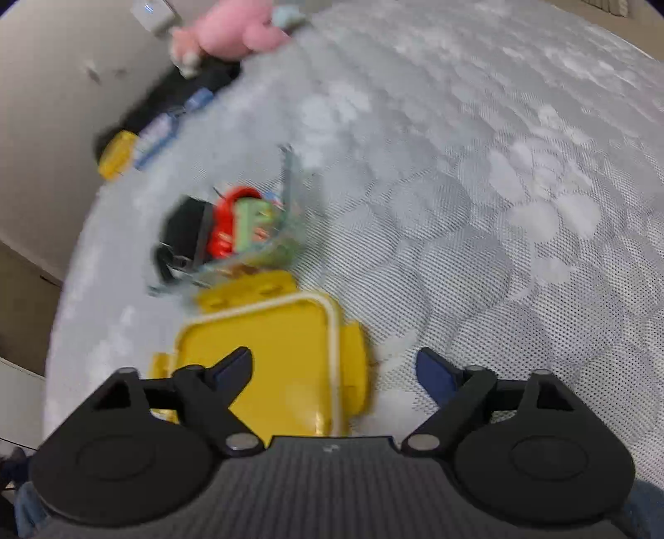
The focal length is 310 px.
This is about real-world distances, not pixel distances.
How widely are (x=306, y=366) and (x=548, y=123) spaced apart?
1.103 ft

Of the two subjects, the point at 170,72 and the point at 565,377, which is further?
the point at 170,72

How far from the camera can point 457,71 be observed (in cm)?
32.7

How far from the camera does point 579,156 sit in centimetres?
20.4

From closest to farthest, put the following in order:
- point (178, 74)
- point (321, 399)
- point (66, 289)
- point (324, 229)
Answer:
1. point (321, 399)
2. point (324, 229)
3. point (66, 289)
4. point (178, 74)

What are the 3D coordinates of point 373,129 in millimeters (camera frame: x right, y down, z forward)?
(49, -177, 330)

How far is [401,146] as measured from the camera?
300 millimetres

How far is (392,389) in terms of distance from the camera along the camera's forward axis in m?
0.197

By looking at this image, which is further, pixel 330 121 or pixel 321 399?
pixel 330 121

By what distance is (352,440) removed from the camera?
5.9 centimetres

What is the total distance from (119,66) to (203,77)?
2.321ft

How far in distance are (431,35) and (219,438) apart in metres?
0.628

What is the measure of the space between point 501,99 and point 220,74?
0.679 meters

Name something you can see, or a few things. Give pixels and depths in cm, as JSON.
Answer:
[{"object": "mattress", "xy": [498, 207], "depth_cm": 22.4}, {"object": "container", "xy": [245, 231], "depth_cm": 26.0}, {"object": "pink plush toy", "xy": [233, 29], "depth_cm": 66.0}]

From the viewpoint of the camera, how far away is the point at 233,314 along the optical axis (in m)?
0.279

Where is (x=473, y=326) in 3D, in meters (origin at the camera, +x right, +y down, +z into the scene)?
(0.097, 0.031, 0.194)

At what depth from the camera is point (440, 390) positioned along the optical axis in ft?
0.341

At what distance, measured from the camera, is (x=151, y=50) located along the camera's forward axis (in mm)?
843
